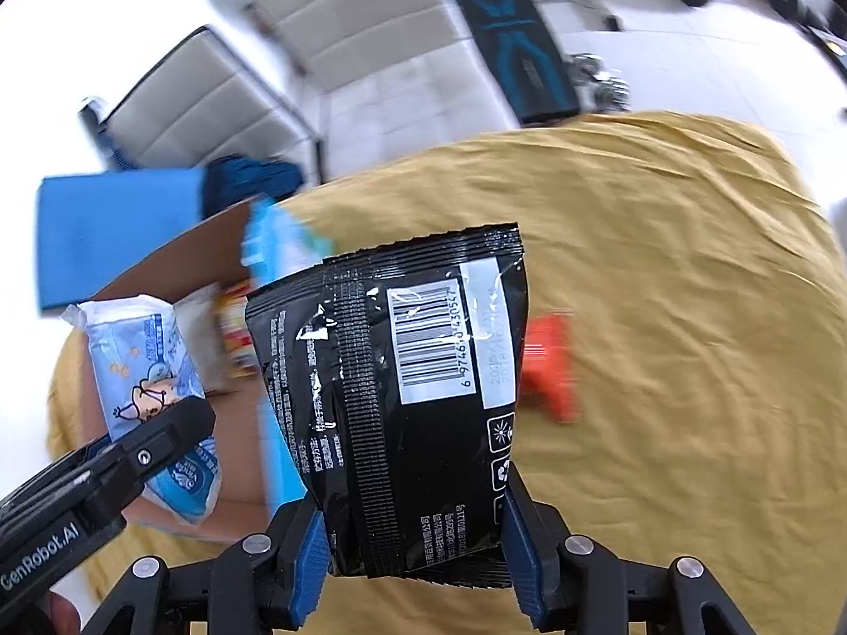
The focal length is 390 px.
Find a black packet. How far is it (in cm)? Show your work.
Position in the image: (393, 404)
Opposite edges: (279, 425), (515, 402)
Span in the image = sqrt((515 - 279)**2 + (425 - 402)**2) = 237 px
Real span ~ 6.4 cm
Depth = focal length * real span / span in the image = 390 * 6.4 / 237 = 10.5 cm
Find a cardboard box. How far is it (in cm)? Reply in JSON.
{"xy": [204, 256], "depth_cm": 31.4}
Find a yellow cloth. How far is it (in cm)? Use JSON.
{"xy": [718, 441], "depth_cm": 22.7}
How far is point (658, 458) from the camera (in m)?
0.25
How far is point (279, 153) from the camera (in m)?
0.81
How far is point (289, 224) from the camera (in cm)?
28.3
